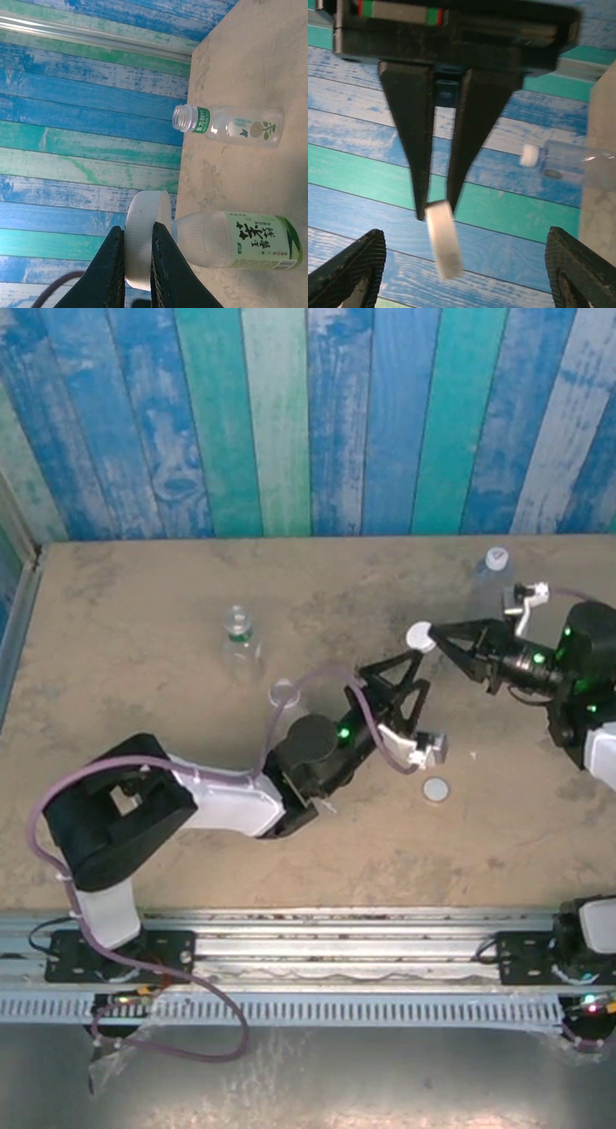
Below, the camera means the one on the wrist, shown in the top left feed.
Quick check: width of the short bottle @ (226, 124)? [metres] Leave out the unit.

0.054

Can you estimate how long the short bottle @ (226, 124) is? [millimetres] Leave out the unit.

167

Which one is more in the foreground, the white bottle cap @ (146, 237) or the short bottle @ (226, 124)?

white bottle cap

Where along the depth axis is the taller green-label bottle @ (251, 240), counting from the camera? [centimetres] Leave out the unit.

27.6

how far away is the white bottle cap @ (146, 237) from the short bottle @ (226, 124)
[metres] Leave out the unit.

0.310

